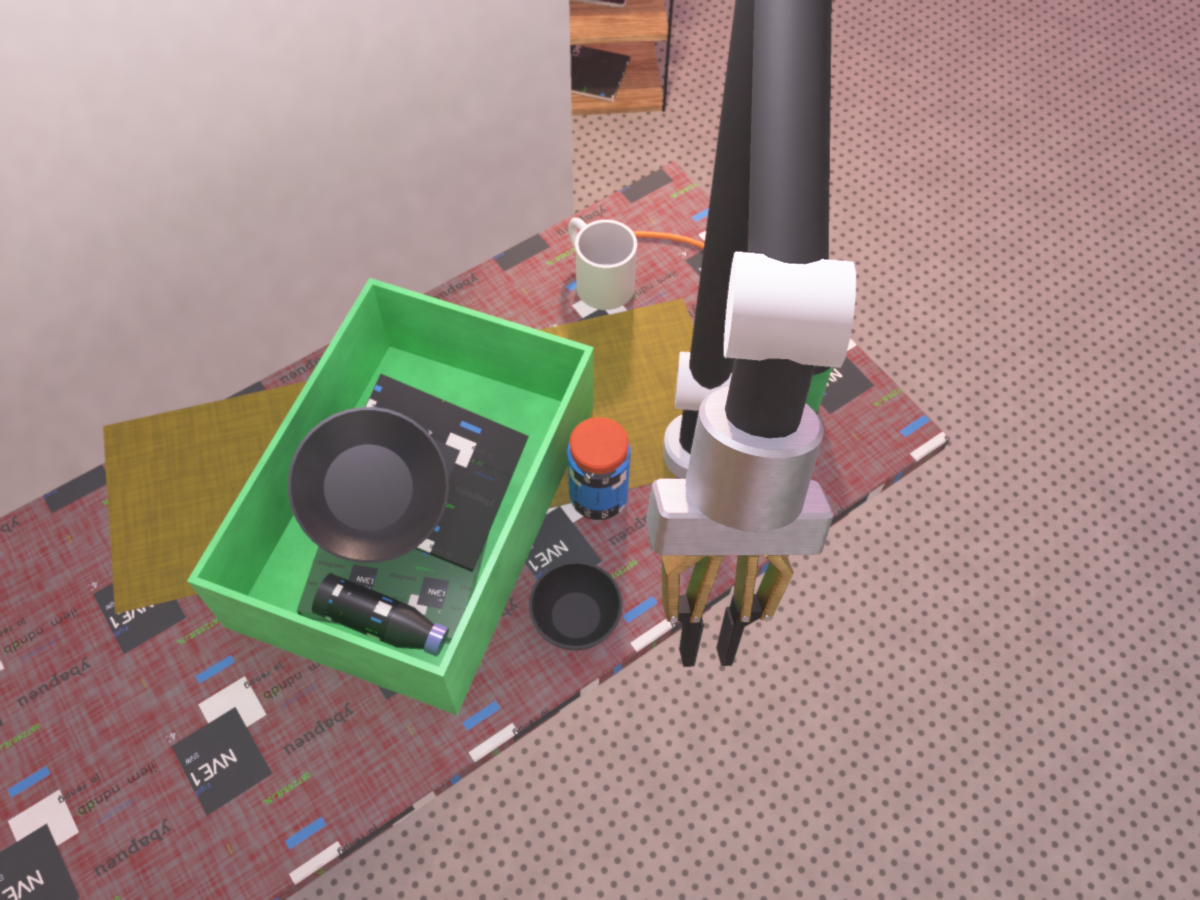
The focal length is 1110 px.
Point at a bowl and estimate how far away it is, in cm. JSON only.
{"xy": [575, 605], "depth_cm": 114.6}
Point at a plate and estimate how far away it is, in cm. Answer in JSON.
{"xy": [368, 485], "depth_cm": 110.9}
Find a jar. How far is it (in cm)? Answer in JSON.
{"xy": [598, 468], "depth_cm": 109.8}
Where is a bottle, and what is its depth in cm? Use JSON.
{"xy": [377, 615], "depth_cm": 107.3}
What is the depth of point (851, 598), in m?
2.067
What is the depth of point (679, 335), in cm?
132.1
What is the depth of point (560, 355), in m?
1.189
